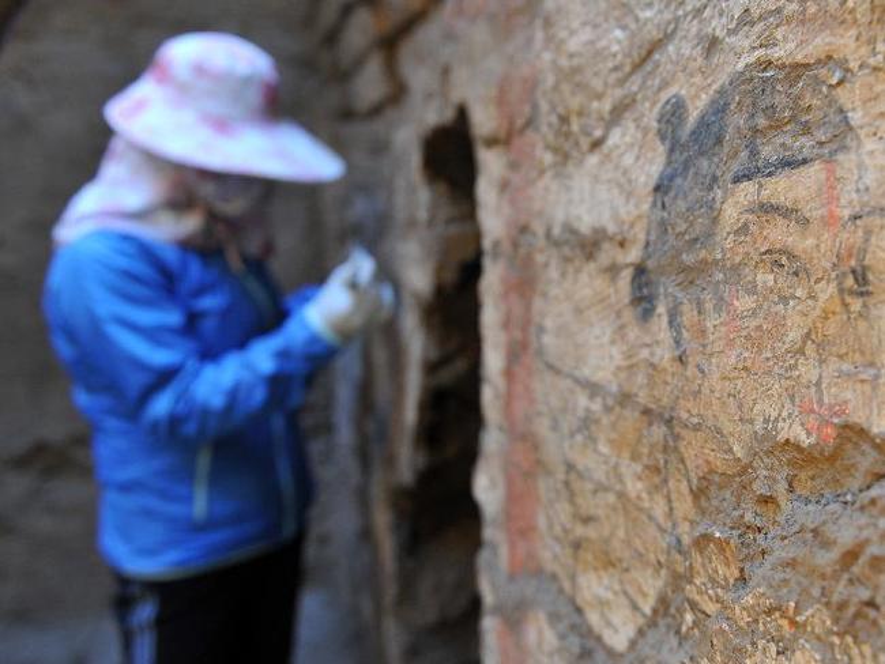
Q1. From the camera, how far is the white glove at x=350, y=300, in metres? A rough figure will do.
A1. 2.07 metres

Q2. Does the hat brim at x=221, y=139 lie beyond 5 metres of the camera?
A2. nope

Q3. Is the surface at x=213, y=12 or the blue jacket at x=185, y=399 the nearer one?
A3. the blue jacket at x=185, y=399

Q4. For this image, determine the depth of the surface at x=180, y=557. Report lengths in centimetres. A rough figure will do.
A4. 204 centimetres

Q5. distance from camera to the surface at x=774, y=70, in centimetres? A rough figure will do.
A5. 118 centimetres

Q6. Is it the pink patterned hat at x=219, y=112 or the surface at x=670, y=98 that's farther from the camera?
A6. the pink patterned hat at x=219, y=112

